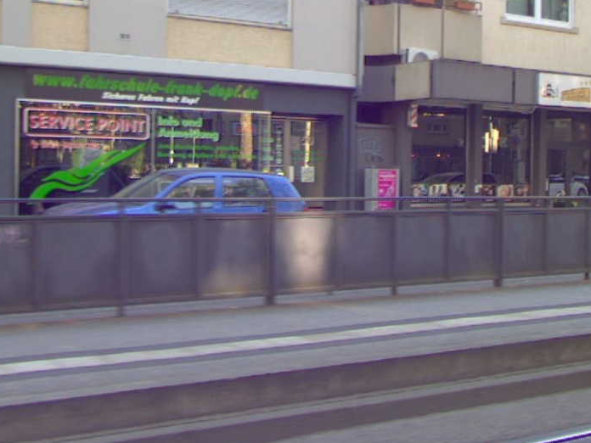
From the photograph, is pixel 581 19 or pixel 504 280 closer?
pixel 504 280

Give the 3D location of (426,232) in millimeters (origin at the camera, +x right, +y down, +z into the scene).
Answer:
(1369, 102, 8767)

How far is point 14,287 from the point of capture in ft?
21.4

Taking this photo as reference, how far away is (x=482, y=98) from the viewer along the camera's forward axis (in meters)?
21.0

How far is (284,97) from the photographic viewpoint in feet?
59.4

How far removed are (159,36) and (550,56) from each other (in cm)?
1112

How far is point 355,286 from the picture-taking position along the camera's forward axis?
8.77m

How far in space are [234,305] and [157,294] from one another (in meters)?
0.74

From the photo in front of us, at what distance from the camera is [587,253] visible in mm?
9997

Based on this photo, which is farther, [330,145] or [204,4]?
[330,145]

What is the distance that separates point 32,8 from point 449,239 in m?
9.77

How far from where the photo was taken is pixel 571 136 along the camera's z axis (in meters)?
24.3

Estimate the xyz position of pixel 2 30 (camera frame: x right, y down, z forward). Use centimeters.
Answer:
(-525, -329, 1473)

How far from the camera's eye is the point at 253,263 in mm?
7684

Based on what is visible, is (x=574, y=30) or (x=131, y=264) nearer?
(x=131, y=264)

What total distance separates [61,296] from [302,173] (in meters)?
12.8

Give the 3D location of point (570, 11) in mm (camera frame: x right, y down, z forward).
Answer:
(7393, -5458, 22324)

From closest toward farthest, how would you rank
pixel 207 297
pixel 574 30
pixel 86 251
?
pixel 86 251
pixel 207 297
pixel 574 30

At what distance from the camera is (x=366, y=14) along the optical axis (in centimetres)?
1914

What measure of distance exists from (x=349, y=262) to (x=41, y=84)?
9343mm

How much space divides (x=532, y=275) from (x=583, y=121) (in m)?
14.9

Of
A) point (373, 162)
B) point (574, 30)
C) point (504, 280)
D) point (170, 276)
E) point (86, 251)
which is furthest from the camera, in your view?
point (574, 30)

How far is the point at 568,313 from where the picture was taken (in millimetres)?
6957
